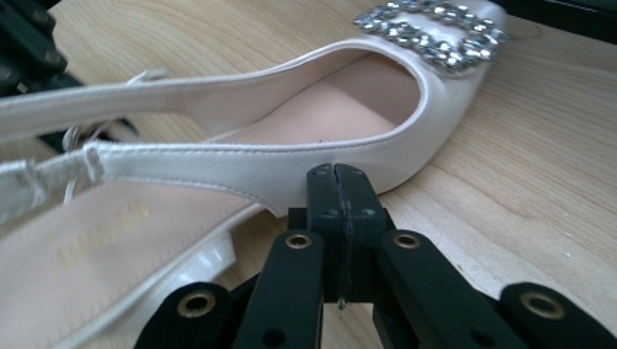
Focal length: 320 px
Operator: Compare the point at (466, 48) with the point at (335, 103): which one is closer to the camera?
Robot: That's the point at (466, 48).
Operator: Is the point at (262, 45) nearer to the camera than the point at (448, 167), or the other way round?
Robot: The point at (448, 167) is in front.
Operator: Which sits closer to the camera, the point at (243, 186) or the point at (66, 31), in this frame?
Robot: It's the point at (243, 186).
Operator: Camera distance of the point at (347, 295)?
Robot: Maybe 0.080 m.
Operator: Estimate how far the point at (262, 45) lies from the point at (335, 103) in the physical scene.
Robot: 0.088 m
